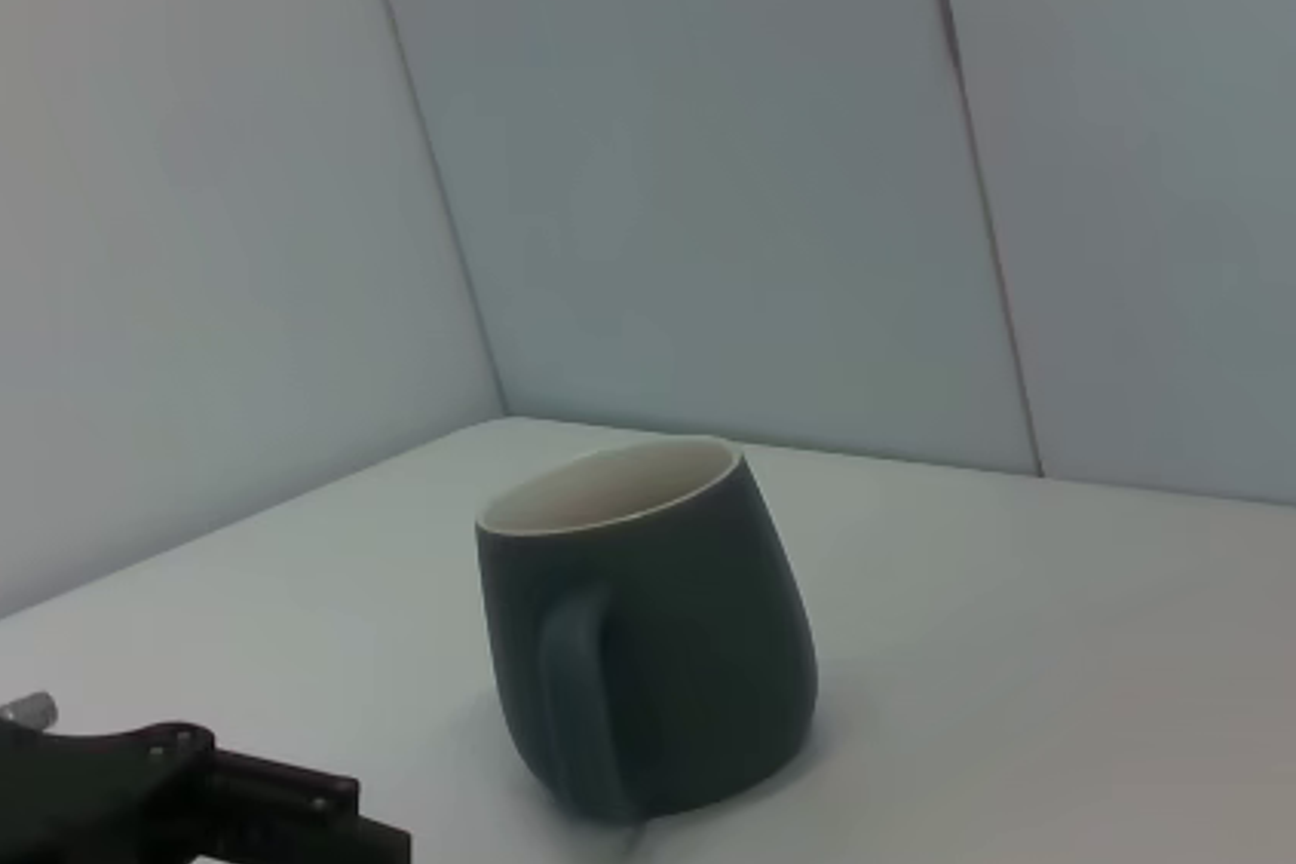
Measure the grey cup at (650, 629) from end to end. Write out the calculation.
Actual size ≈ 8.8 cm
Edge pixels: (499, 667), (799, 592)
Size in the image = √((799 - 499)² + (667 - 592)²) = 309 px
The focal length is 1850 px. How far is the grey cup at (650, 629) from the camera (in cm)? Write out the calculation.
Distance from the camera = focal length · actual size / size in the image = 1850 · 8.8 / 309 = 52.7 cm
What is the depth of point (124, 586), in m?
0.882
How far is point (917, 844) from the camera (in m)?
0.461
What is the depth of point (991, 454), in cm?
71.8
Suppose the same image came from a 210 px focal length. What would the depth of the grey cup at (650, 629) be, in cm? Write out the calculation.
Distance from the camera = focal length · actual size / size in the image = 210 · 8.8 / 309 = 6.0 cm
